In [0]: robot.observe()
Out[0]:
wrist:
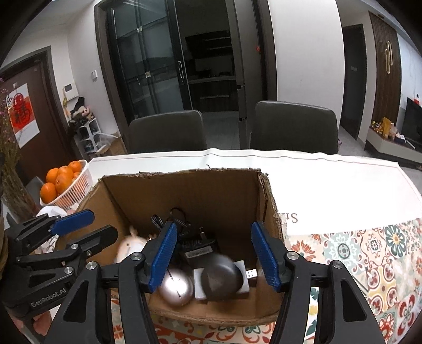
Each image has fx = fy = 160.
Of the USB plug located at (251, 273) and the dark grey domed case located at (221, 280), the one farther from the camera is the USB plug.
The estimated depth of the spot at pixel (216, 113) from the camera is 309 centimeters.
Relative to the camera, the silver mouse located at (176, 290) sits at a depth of 18 centimeters.
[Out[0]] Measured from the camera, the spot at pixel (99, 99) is 125 centimeters away.
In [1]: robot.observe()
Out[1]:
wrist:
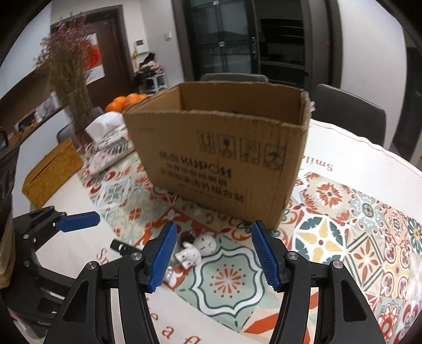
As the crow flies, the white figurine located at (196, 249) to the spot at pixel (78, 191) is 37 centimeters.
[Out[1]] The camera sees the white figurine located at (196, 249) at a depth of 18 centimeters.
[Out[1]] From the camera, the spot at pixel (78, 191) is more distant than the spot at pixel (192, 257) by 14 centimeters.
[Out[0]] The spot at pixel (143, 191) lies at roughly 20 centimeters from the camera.
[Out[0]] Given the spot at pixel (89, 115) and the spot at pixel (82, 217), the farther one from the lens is the spot at pixel (89, 115).
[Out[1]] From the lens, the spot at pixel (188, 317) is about 13 centimeters away.
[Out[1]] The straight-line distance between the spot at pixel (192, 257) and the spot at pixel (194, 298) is 5 centimeters.
